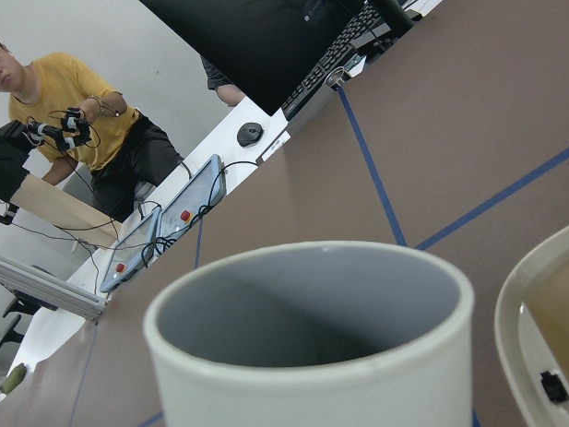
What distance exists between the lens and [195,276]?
136 millimetres

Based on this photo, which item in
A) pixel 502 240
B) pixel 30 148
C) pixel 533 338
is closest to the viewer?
pixel 533 338

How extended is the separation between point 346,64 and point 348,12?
0.729 ft

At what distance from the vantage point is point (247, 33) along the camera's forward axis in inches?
29.64

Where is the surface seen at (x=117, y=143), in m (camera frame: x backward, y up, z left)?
(-2.005, 0.330, 0.784)

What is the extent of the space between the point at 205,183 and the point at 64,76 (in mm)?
1139

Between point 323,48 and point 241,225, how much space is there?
1.232ft

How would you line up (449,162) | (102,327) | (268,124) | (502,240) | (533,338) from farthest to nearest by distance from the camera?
(268,124) → (102,327) → (449,162) → (502,240) → (533,338)

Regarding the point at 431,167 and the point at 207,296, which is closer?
the point at 207,296

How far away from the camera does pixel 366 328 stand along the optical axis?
0.149 m

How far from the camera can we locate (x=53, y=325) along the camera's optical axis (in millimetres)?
1795

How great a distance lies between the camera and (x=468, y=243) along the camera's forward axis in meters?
0.408

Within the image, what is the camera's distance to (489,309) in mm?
359

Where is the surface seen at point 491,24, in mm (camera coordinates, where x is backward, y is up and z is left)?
(-550, 246, -269)

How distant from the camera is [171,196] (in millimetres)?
1491

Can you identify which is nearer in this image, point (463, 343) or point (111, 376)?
point (463, 343)

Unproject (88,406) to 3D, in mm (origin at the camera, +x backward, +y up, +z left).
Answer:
(-851, -385, 392)

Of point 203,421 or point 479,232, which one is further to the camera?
point 479,232

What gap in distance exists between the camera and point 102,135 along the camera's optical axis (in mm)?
1977

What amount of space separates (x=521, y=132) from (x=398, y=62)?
289 mm

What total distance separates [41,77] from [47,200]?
626 millimetres

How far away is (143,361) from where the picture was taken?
2.537ft

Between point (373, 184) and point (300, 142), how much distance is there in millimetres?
247
